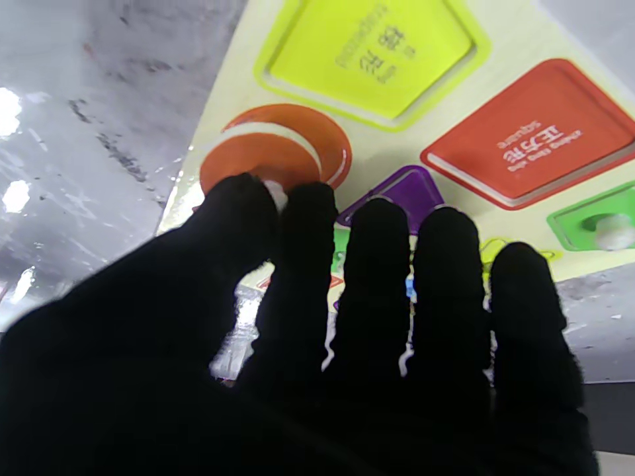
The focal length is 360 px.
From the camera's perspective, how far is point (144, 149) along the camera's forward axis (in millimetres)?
144

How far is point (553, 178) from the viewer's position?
0.12 meters

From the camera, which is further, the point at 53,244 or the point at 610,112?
the point at 53,244

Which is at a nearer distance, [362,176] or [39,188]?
[362,176]

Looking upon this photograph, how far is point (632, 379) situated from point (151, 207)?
1.603ft

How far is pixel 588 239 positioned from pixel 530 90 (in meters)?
0.09

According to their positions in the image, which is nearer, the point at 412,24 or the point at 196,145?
the point at 412,24

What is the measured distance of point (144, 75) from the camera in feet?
0.36

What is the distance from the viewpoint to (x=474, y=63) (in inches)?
3.43

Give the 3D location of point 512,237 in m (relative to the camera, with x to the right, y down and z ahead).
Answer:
(0.083, 0.000, 0.150)

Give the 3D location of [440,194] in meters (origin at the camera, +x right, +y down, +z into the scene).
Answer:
(0.046, -0.016, 0.132)

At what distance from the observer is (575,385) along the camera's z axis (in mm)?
97

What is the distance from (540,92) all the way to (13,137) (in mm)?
192

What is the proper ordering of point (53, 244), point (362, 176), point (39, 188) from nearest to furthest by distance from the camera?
1. point (362, 176)
2. point (39, 188)
3. point (53, 244)

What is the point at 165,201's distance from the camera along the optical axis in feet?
0.58

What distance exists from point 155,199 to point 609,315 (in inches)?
11.05

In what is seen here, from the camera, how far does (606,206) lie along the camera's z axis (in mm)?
125

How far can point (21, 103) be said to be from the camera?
0.13 metres

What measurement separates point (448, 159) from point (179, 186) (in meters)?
0.11

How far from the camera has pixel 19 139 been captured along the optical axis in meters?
0.15

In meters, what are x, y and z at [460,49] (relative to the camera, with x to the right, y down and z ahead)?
(0.034, -0.045, 0.085)

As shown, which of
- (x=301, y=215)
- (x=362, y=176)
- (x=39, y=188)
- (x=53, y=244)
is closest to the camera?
(x=301, y=215)

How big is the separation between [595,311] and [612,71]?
196mm
